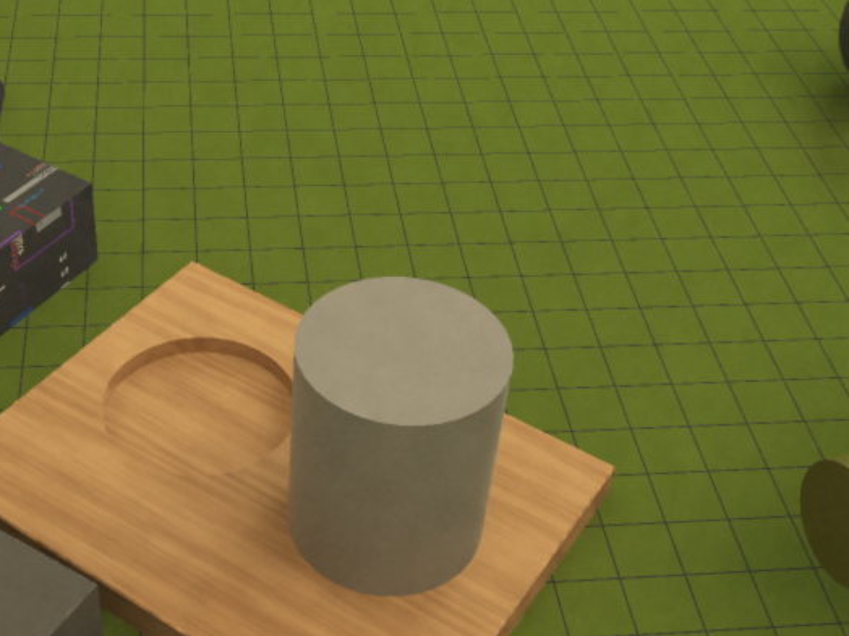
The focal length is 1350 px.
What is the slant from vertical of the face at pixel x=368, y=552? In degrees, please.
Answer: 0
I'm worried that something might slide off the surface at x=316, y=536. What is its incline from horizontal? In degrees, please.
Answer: 90
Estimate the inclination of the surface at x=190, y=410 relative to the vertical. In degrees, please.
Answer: 90
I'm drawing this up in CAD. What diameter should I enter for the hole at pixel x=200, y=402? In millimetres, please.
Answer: 52
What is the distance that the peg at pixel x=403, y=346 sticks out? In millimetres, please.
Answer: 57
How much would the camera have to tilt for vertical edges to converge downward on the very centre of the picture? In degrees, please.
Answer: 49
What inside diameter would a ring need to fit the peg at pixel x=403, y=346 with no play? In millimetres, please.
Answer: 48
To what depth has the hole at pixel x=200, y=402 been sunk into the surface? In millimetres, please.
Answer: 6
